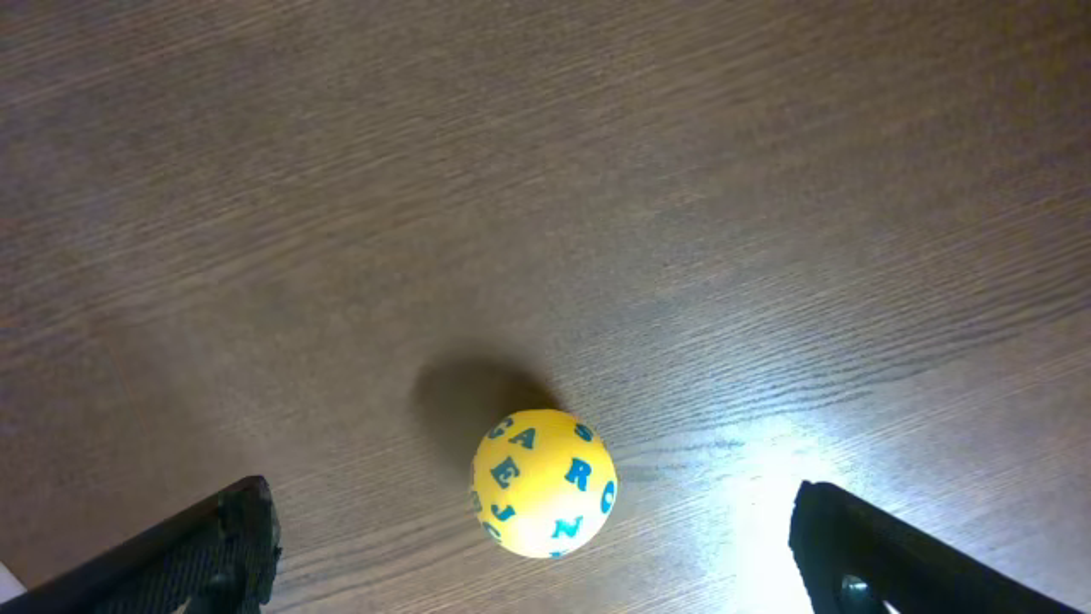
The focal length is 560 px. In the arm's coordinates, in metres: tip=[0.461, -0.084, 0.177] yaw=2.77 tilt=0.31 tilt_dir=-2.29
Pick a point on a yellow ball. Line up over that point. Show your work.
Yellow ball: pixel (542, 478)
Where the gripper would land: (502, 326)
Error right in the image ≈ 0.014 m
Error up in the image ≈ -0.053 m
Image right, in the arm's axes = (cos(yaw), sin(yaw)) = (cos(2.77), sin(2.77)) = (-0.932, 0.363)
Image up, in the arm's axes = (-sin(yaw), cos(yaw)) = (-0.363, -0.932)
Move = error right × image right + error up × image up = 0.014 × (-0.932, 0.363) + (-0.053) × (-0.363, -0.932) = (0.006, 0.054) m
Goal = tip + move = (0.461, -0.084) + (0.006, 0.054) = (0.467, -0.030) m
Length of the move = √(0.006² + 0.054²) = 0.054 m
Lined up to begin with (within 0.02 m)? 0.054 ≥ 0.02, so no
